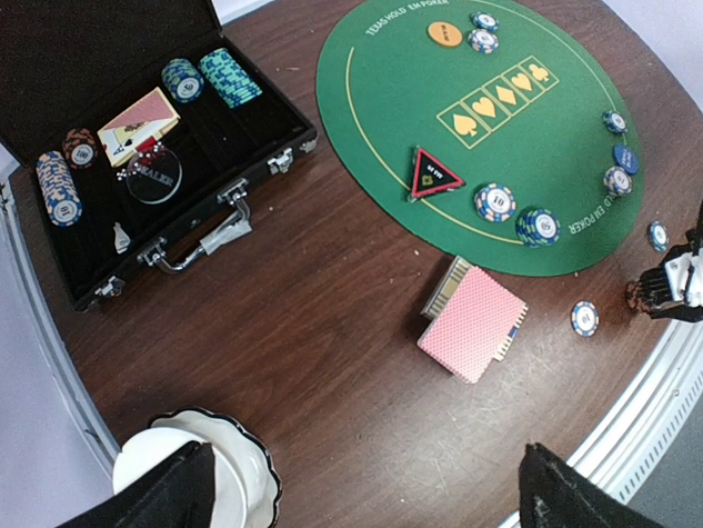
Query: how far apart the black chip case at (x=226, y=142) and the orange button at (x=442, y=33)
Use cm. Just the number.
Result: 33.3
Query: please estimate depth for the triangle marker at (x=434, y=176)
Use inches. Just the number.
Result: 14.9
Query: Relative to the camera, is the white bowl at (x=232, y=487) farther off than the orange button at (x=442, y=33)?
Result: no
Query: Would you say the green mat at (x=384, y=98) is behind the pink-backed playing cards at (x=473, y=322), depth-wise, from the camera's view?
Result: yes
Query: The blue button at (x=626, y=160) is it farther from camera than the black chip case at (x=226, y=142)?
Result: yes
